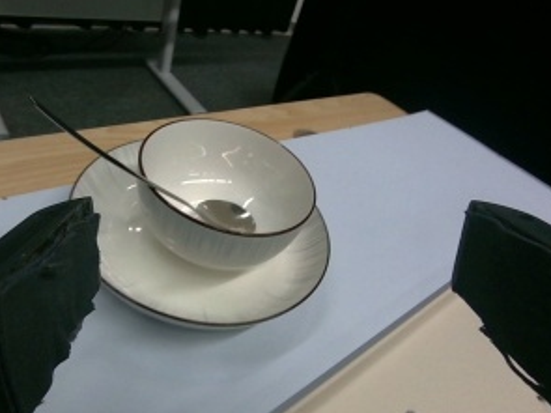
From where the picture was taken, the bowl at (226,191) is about 29.6 cm away.
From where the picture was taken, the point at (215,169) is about 29.3 cm away.
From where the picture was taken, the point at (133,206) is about 28.7 cm away.
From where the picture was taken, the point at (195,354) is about 23.3 cm away.
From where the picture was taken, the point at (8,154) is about 33.1 cm away.
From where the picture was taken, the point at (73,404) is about 19.1 cm away.
